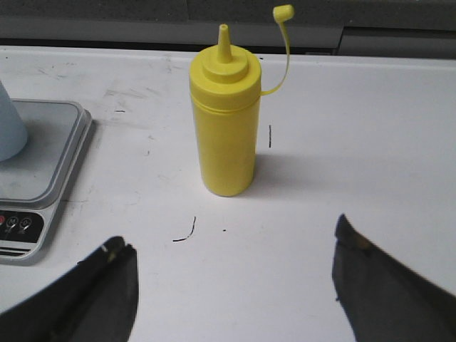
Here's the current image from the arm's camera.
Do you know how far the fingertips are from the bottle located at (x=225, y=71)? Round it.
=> Around 0.19 m, I'd say.
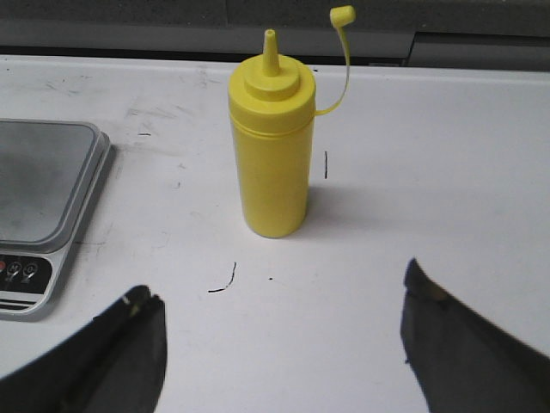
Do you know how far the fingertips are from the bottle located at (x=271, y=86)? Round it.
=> Around 0.19 m, I'd say.
